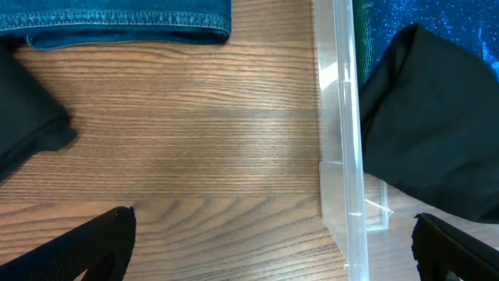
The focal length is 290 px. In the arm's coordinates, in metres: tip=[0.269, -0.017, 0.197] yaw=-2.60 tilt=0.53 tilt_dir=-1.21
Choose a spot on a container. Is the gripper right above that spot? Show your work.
Container: at (359, 233)
Spot straight below the gripper: (249, 167)
Offset right in the picture ≈ 0.062 m
Offset up in the picture ≈ -0.028 m
Picture right, in the arm's axes = (cos(yaw), sin(yaw)) = (cos(-2.60), sin(-2.60)) = (-0.857, -0.516)
Picture up, in the arm's axes = (-sin(yaw), cos(yaw)) = (0.516, -0.857)
Move = offset right * picture right + offset up * picture up = 0.062 * (-0.857, -0.516) + (-0.028) * (0.516, -0.857) = (-0.068, -0.008) m
New position = tip + move = (0.269, -0.017) + (-0.068, -0.008) = (0.201, -0.025) m
Length of the move = sqrt((-0.068)^2 + (-0.008)^2) = 0.068 m
Lined up (within 0.02 m)? 0.068 >= 0.02, so no
